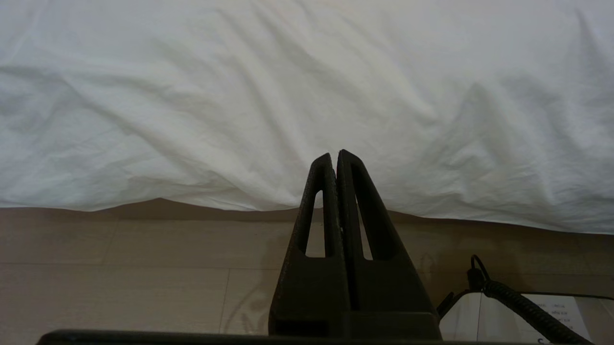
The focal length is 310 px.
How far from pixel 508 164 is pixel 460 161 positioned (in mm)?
55

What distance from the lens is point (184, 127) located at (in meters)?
0.357

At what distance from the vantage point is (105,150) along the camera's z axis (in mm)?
373

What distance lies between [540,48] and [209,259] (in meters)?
0.767

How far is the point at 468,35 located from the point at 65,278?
3.254 ft

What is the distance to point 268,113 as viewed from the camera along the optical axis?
355mm

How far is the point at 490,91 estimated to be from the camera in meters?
0.326

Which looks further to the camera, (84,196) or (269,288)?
(269,288)

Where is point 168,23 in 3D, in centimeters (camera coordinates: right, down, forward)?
(-15.4, -16.9, 34.2)

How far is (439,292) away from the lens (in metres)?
0.742

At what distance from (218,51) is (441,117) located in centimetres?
25.1

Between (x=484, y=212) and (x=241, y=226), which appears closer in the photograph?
(x=484, y=212)

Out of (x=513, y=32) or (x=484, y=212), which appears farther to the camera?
(x=484, y=212)

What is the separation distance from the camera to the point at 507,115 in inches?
13.27

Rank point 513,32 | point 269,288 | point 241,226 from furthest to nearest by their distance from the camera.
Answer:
point 241,226 > point 269,288 > point 513,32

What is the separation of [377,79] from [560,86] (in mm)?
196

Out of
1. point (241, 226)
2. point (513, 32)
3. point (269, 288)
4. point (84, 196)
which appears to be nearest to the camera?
point (513, 32)

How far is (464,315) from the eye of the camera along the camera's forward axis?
480mm

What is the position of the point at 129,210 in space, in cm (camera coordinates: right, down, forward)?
(-50.0, 9.3, 87.1)

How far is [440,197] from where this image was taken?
407 mm

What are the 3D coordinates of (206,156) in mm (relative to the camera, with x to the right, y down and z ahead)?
(-118, -24, 363)

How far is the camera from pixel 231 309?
28.75 inches

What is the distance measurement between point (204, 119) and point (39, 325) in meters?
0.756
